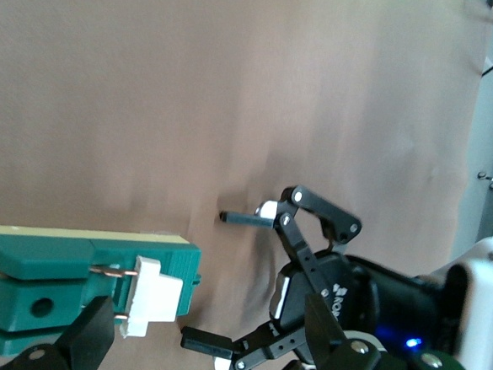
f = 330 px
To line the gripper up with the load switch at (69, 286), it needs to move sixty-two millimetres left.
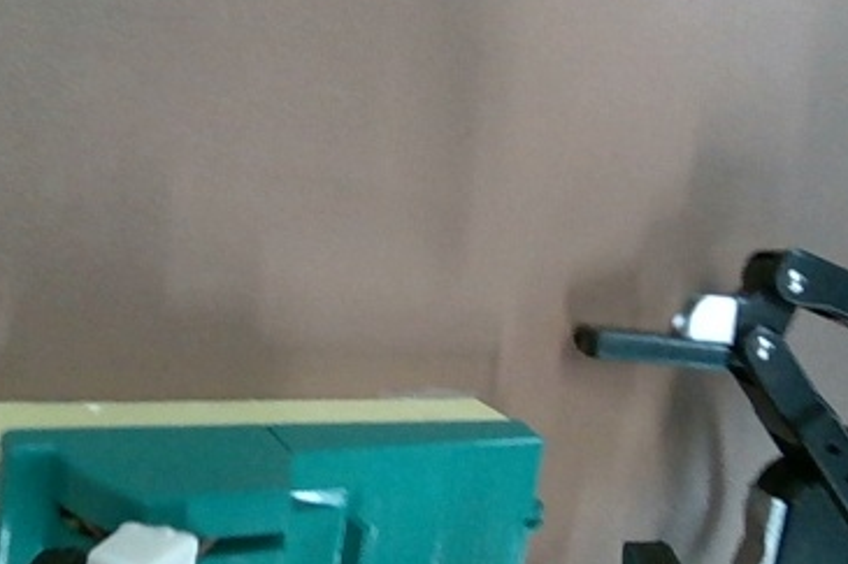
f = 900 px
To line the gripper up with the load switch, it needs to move thirteen millimetres left.
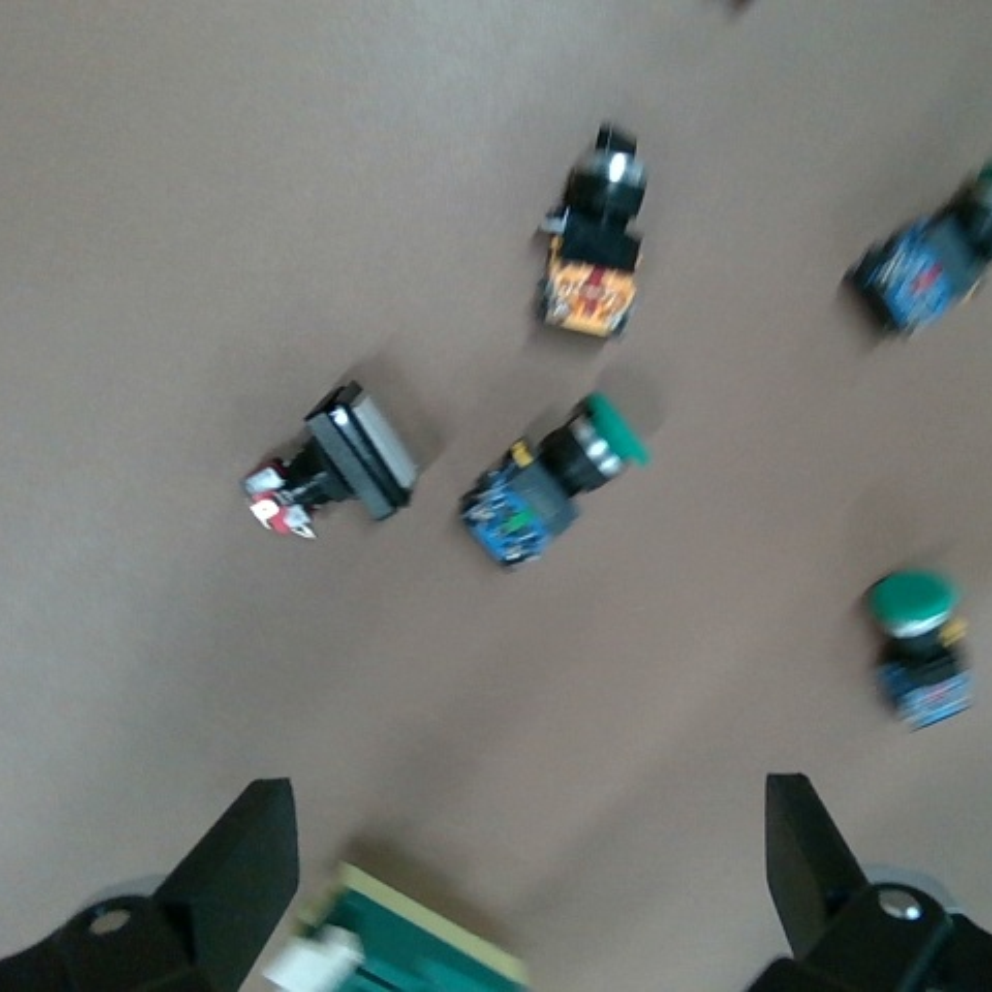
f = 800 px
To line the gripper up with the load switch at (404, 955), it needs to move seventy-three millimetres left.
